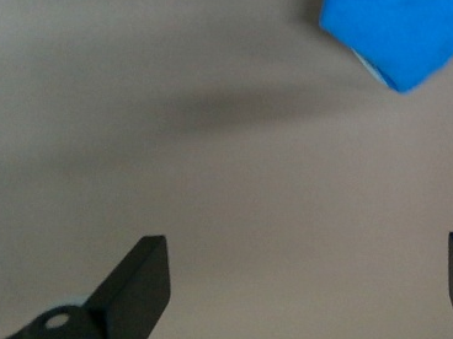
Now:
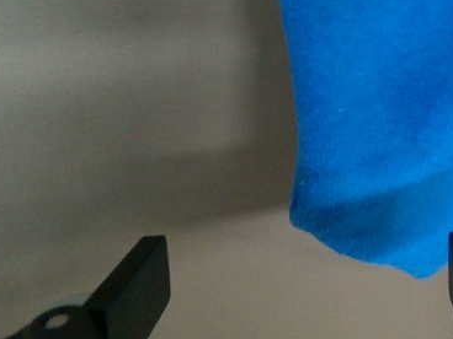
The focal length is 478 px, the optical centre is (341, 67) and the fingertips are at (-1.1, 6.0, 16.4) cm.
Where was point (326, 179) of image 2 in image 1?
out of view
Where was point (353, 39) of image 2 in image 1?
out of view
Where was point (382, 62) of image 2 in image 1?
out of view
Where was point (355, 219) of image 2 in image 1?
[357, 20]
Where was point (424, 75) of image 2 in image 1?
out of view
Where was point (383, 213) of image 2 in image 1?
[374, 21]
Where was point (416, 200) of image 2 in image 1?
[396, 19]
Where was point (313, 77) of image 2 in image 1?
out of view
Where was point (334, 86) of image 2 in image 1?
out of view
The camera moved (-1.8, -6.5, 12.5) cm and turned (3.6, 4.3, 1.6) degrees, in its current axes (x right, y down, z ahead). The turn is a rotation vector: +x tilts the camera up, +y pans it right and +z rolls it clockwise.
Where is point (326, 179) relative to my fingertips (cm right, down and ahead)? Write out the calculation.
In image 1: out of view, so can't triangulate
Depth by eye ≈ 17.0 cm
Right of the camera = (x - centre x) · depth / focal length = (326 - 341) · 17.0 / 478 = -0.5 cm
Down from the camera = (y - centre y) · depth / focal length = (179 - 67) · 17.0 / 478 = 4.0 cm
Offset = (right, down, depth) - fingertips = (-0.5, 4.0, 17.0) - (-1.1, 6.0, 16.4) = (0.6, -2.0, 0.6) cm
Between the fingers? no
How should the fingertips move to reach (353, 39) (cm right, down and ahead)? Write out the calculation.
In image 1: out of view, so can't triangulate
Depth by eye ≈ 18.2 cm
Right of the camera = (x - centre x) · depth / focal length = (353 - 341) · 18.2 / 478 = 0.5 cm
Down from the camera = (y - centre y) · depth / focal length = (39 - 67) · 18.2 / 478 = -1.1 cm
Offset = (right, down, depth) - fingertips = (0.5, -1.1, 18.2) - (-1.1, 6.0, 16.4) = (1.6, -7.1, 1.8) cm
Between the fingers? no
